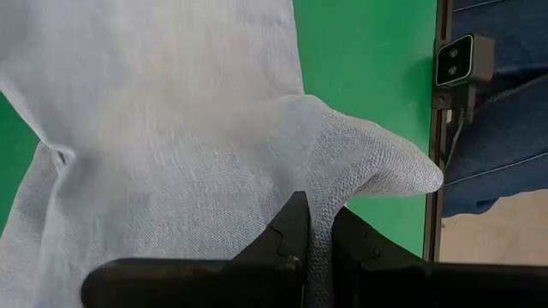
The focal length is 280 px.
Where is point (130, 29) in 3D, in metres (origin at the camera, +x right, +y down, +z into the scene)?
(-0.124, -0.108, 0.234)

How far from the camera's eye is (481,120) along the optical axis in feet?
1.430

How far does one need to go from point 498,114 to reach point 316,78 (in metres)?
0.335

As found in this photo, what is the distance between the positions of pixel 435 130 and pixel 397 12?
0.140 m

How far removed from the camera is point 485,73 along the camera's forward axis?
0.262 meters

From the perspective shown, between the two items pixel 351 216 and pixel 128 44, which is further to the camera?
pixel 128 44

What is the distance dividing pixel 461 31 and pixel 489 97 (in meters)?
0.118

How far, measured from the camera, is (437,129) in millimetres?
308

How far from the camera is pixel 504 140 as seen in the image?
0.410 metres

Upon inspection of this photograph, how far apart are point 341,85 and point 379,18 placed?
0.300 ft

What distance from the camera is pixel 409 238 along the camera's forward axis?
0.300 metres

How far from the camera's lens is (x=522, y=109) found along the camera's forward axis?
421 millimetres

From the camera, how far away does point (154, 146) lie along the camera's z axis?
0.719ft

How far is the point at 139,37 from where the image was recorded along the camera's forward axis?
9.23 inches

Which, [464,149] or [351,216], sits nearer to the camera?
[351,216]

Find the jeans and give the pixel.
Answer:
(256, 128)

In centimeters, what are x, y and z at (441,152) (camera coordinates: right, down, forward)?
(18.4, -0.4, 30.7)

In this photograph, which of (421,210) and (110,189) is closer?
(110,189)
